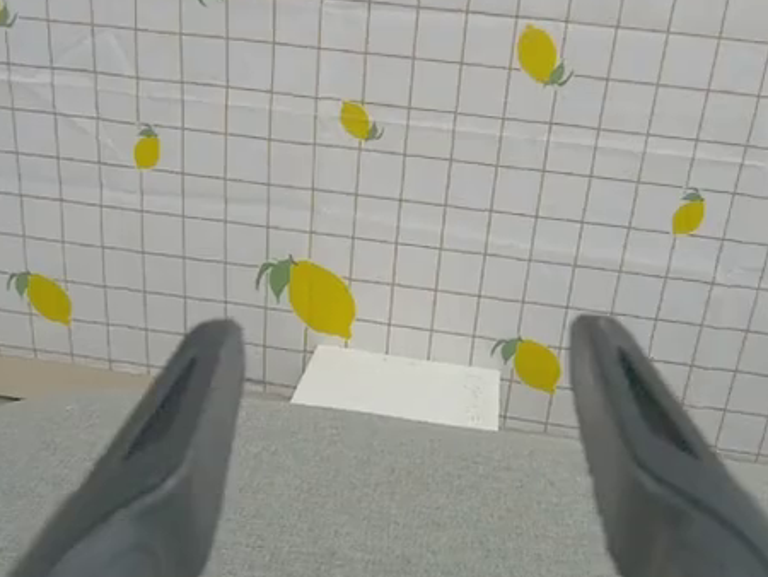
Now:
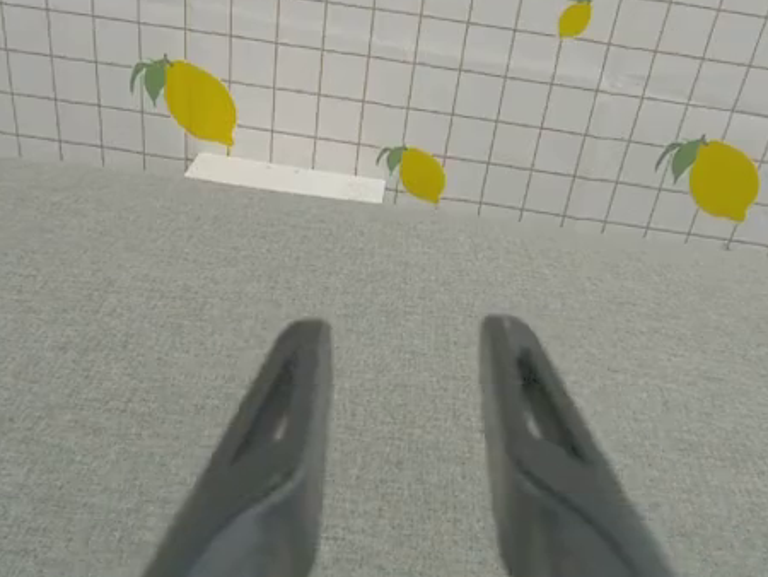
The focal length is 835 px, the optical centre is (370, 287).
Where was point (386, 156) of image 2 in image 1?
[501, 347]
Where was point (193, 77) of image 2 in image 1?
[316, 276]
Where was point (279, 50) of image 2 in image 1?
[399, 250]
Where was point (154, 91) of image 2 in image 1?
[278, 288]
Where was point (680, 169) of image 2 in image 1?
out of view
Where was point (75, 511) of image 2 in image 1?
out of view
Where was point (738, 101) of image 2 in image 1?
out of view
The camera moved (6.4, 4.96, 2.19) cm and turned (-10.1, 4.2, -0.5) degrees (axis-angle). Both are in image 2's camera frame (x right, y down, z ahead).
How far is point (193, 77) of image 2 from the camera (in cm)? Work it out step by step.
In image 1: (316, 276)
Lens distortion: small
Corrected for the turn = (316, 276) rotated by (10.1, -4.2, 0.5) degrees = (253, 125)
Shift in x = 253 - 193 = 60 px
Pixels from centre = 253 - 370 = -117 px
Depth = (focal length * move right - pixels from centre * move ahead) / shift = (835 * 6.4 - (-117) * 2.19) / 60 = (5344 - (-256.23)) / 60 = 5600.23 / 60 = 93.3 cm
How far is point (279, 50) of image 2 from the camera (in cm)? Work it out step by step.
In image 1: (399, 250)
Lens distortion: small
Corrected for the turn = (399, 250) rotated by (10.1, -4.2, 0.5) degrees = (339, 100)
Shift in x = 339 - 279 = 60 px
Pixels from centre = 339 - 370 = -31 px
Depth = (focal length * move right - pixels from centre * move ahead) / shift = (835 * 6.4 - (-31) * 2.19) / 60 = (5344 - (-67.89)) / 60 = 5411.89 / 60 = 90.2 cm
